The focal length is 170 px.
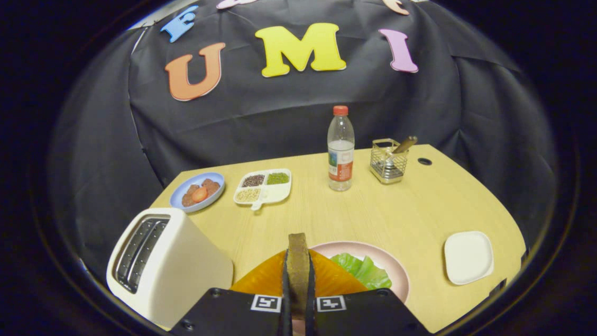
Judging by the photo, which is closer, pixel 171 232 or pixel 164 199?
pixel 171 232

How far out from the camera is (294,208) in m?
0.39

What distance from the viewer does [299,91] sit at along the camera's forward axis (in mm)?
641

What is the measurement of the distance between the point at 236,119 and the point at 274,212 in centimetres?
49.4

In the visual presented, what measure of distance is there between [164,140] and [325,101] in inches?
30.67

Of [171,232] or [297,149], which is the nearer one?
[171,232]

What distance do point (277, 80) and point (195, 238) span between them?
0.68 metres

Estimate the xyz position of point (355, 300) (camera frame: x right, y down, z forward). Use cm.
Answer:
(2.7, 7.3, 5.4)

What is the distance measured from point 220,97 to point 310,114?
39.9cm

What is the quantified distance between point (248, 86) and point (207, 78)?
0.20 metres

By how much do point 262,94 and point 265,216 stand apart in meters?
0.55

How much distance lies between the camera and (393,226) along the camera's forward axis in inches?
11.58

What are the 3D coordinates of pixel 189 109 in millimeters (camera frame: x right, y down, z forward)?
(-487, -304, 599)

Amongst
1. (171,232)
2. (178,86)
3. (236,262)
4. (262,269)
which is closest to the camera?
(262,269)

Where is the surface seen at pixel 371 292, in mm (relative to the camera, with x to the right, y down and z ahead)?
(37, 73, 57)

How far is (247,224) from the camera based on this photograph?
351mm

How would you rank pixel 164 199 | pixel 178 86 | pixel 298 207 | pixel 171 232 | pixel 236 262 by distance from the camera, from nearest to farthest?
pixel 171 232 < pixel 236 262 < pixel 298 207 < pixel 164 199 < pixel 178 86

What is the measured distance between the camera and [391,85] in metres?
0.61

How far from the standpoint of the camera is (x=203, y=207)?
1.321 feet

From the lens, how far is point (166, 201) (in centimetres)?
44.9

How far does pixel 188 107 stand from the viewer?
593 mm

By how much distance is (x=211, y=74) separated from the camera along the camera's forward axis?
1.805 feet

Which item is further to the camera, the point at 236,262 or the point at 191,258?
the point at 236,262
